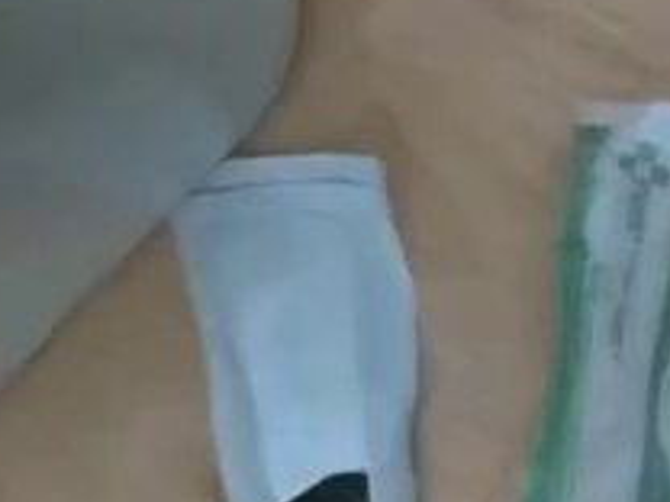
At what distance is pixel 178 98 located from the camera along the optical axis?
0.122 meters

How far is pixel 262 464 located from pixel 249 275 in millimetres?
27

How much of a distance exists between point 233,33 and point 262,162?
0.020 meters

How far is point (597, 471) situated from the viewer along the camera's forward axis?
133 mm

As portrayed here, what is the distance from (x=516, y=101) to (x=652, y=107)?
0.69 inches

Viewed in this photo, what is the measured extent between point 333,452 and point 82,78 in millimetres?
64

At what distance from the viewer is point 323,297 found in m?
0.140

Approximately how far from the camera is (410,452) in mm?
143

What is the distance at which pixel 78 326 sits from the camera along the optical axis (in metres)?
0.164

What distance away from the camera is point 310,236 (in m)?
0.140

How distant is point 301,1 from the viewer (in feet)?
0.461

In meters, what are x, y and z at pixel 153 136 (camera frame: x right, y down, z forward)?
(-0.020, -0.013, 0.122)

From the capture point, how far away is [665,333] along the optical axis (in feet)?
0.405

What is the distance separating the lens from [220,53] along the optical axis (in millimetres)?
125

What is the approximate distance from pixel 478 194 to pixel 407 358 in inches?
0.93

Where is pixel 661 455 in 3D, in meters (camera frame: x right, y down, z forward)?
(0.042, 0.026, 0.128)

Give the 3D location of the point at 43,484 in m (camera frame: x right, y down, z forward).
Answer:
(-0.046, 0.038, 0.174)
